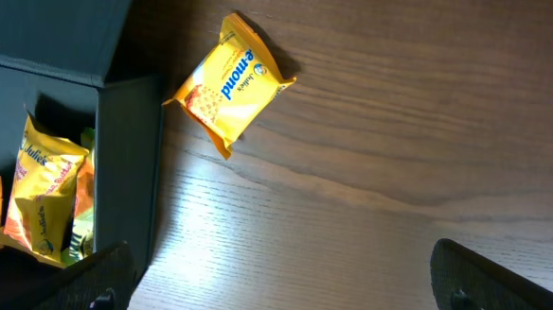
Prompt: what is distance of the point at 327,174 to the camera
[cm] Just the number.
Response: 24.3

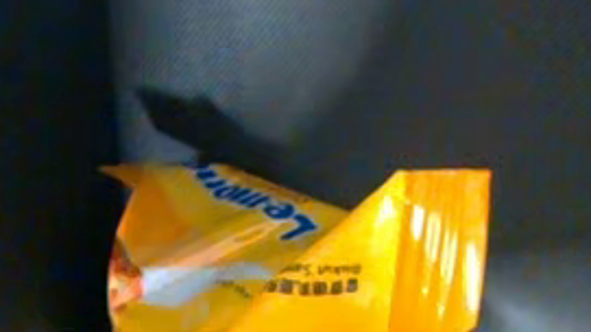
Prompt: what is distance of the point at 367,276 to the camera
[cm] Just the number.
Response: 9.2

